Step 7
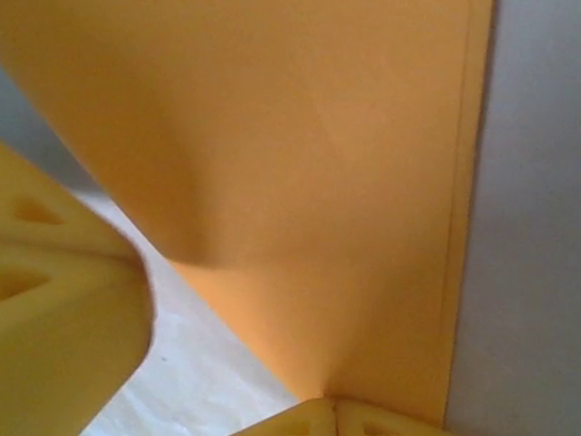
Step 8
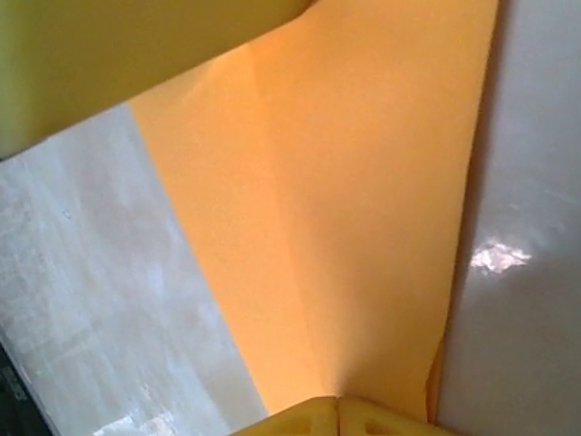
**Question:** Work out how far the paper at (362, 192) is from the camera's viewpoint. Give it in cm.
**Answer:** 7.8

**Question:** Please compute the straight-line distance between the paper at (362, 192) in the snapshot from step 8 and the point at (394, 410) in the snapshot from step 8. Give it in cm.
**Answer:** 3.4

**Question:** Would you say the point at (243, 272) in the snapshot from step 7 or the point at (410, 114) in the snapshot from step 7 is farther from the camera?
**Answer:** point at (243, 272) in the snapshot from step 7

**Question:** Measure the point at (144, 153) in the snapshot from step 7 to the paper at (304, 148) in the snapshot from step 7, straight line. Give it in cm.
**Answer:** 2.9

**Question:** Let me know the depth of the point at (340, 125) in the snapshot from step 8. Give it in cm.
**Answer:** 7.8

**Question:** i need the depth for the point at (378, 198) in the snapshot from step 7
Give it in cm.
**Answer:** 6.9

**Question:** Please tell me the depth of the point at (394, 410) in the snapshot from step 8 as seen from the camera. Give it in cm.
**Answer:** 8.5

